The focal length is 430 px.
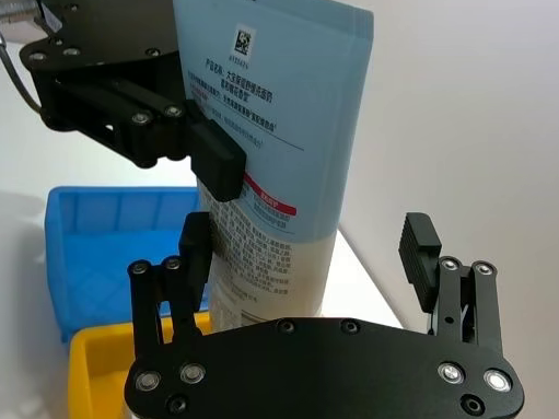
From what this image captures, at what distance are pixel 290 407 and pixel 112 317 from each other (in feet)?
1.309

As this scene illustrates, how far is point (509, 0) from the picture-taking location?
44.6 centimetres

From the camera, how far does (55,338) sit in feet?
1.409

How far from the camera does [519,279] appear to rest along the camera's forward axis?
0.443 meters

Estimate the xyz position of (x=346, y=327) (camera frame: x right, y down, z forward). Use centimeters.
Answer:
(1.9, 3.4, 12.5)

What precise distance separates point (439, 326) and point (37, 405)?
0.385 m

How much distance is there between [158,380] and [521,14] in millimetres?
489

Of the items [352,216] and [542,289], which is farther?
[352,216]

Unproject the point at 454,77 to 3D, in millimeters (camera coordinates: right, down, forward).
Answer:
(209, -158, 510)

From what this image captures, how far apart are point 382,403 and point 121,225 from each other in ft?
1.622

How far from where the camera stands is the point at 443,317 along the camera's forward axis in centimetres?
14.0

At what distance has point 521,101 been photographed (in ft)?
1.431

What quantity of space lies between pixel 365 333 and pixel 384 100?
55.6 cm

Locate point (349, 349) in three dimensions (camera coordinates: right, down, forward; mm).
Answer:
(19, 39, 119)

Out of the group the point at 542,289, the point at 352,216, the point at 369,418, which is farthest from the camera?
the point at 352,216

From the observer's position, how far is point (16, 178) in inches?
23.17

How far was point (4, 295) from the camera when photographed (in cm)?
45.3

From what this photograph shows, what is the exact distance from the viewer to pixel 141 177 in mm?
656

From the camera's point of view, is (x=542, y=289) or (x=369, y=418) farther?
(x=542, y=289)

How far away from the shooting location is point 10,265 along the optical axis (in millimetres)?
483

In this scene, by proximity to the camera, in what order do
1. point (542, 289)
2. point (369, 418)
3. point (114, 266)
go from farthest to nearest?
point (114, 266), point (542, 289), point (369, 418)

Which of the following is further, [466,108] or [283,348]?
[466,108]
